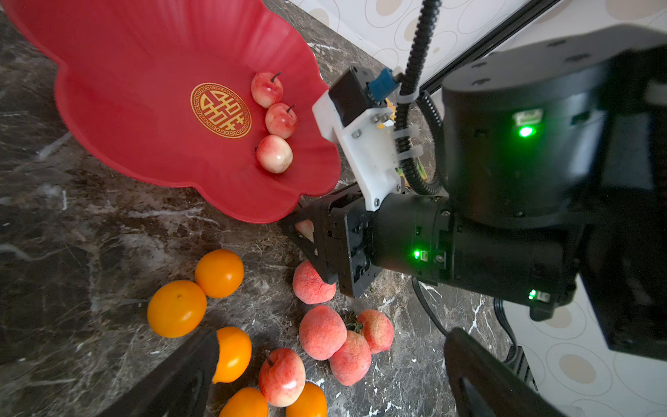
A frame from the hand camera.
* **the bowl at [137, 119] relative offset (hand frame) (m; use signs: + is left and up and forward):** 0.146, 0.064, 0.125
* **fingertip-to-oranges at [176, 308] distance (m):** 0.107
